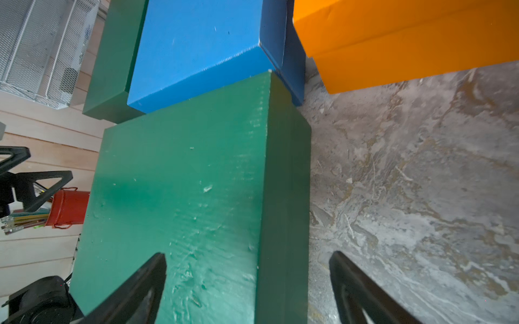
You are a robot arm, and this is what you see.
Prompt: the blue box at (x=209, y=43) relative to the jaws, all three axes please
[inches]
Response: 1.8 in left / 4.2 in up / 6.7 in forward

Prompt: lateral/vertical alignment correction for the orange box at (x=372, y=44)
[inches]
Response: 3.8 in right / 4.0 in up

Prompt: Within 0.7 in, is the end effector aimed at the green box at (x=200, y=193)?
Response: No

Prompt: Tell me the along-axis distance from the gripper's tips to the green box at (x=200, y=193). [inches]
Response: 2.7 in

Prompt: Need depth of the orange box at (x=372, y=44) from the camera. [inches]
Response: 5.7 in

